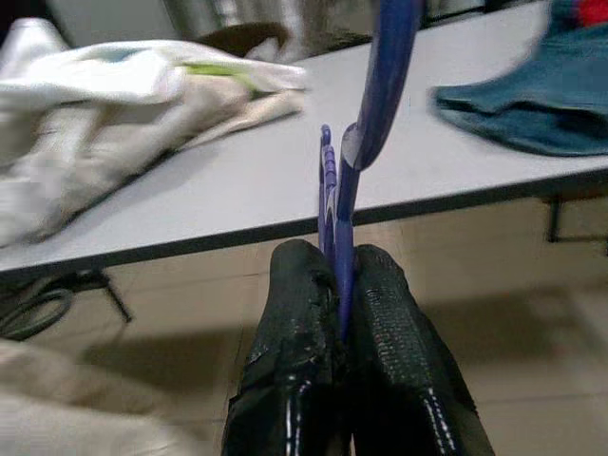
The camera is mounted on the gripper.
Q: From this vantage point, how far off is point [138, 222]?
A: 37.8 centimetres
B: 53.1 centimetres
A: A
Q: Estimate depth: point [351, 293].
A: 12.1 centimetres
B: 7.5 centimetres
A: B
Q: Tell me the distance from the viewpoint to point [219, 66].
A: 55.5 centimetres
B: 24.4 centimetres
C: 36.8 centimetres
D: 16.2 centimetres
A: A
Q: Now find how far point [332, 323] is from point [219, 66].
A: 29.8 centimetres
B: 15.8 centimetres
C: 56.2 centimetres
D: 8.3 centimetres
A: C
